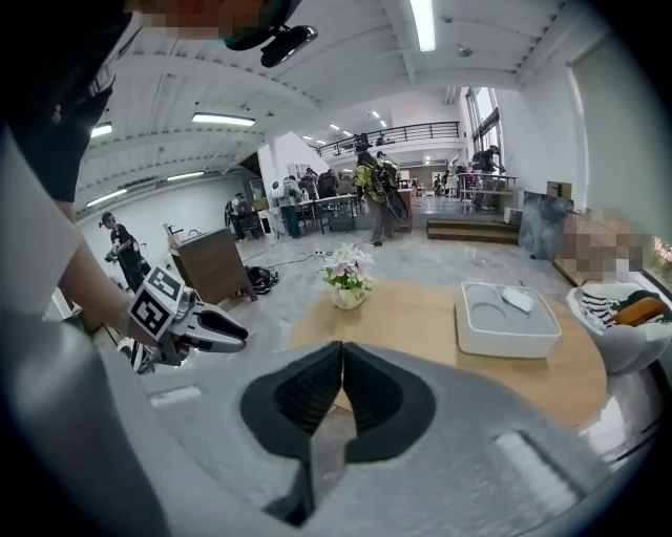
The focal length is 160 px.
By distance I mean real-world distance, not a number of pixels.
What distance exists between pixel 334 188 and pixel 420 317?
392.9 centimetres

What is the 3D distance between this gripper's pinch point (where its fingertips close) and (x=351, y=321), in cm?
40.4

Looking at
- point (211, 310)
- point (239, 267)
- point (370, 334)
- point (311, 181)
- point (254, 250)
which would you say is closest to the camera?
point (211, 310)

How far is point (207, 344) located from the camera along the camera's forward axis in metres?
0.19

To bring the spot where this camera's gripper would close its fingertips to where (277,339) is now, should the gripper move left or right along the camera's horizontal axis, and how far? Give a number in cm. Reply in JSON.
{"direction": "left", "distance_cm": 43.5}

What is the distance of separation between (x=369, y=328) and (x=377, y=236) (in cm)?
226.0

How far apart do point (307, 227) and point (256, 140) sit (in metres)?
2.82

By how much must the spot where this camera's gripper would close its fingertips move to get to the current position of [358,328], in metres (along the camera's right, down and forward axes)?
(0.065, 0.139, 0.347)

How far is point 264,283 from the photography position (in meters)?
1.73

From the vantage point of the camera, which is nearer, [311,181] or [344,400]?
[344,400]

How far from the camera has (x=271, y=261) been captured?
2.52m

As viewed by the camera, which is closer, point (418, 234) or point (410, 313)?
point (410, 313)

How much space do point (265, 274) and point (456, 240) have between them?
278.7 centimetres

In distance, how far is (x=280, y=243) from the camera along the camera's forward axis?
3477mm

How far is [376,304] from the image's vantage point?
540 mm

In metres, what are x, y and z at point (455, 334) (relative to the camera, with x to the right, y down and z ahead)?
(0.317, 0.190, 0.358)

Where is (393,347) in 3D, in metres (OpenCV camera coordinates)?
(0.140, 0.215, 0.373)

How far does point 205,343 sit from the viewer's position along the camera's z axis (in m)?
0.19

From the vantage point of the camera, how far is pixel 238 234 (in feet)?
15.44

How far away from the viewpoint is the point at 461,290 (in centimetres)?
40.0

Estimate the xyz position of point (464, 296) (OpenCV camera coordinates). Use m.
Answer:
(0.340, 0.085, 0.361)

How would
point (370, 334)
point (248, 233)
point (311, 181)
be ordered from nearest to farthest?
1. point (370, 334)
2. point (311, 181)
3. point (248, 233)

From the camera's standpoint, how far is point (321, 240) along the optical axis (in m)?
3.14

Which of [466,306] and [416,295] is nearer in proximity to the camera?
[466,306]

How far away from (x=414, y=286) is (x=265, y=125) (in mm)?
4703

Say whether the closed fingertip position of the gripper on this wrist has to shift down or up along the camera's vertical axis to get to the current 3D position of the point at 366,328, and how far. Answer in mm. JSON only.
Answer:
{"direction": "down", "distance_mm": 137}

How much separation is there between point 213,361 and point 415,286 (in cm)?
138.2
